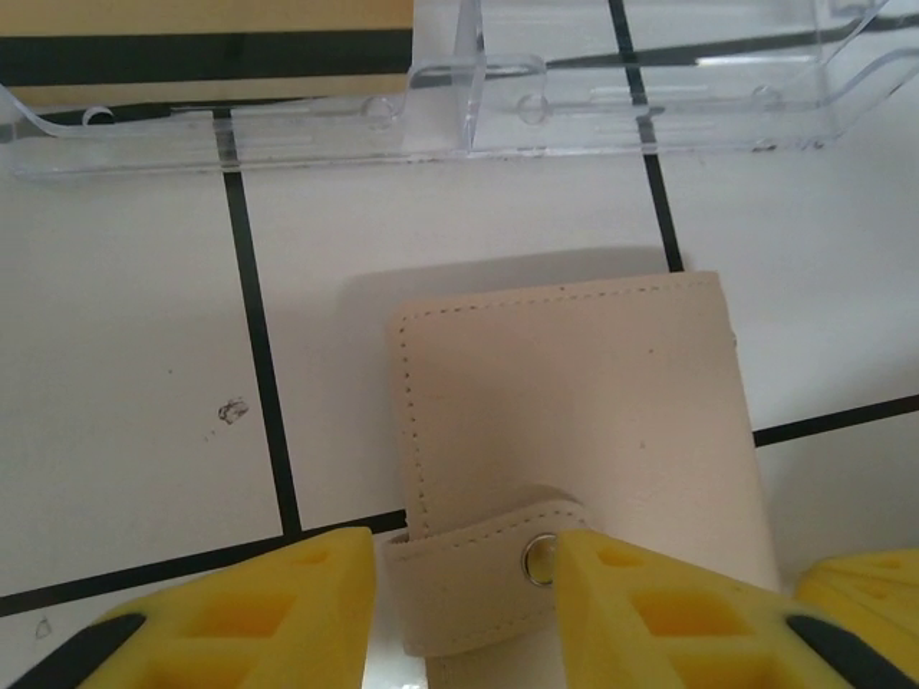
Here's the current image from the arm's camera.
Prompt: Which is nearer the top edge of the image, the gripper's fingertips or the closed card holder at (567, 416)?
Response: The closed card holder at (567, 416) is nearer the top of the image than the gripper's fingertips.

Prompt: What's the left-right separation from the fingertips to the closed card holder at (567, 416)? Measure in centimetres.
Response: Should be 2.1 cm right.

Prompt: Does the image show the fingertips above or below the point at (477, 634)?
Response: The fingertips appear above the point at (477, 634) in the image.

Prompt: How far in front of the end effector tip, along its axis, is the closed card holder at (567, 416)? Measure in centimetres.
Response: Estimated 2.7 cm.

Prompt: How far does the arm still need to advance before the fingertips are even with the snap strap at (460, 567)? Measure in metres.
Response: The snap strap at (460, 567) is 0.008 m ahead.

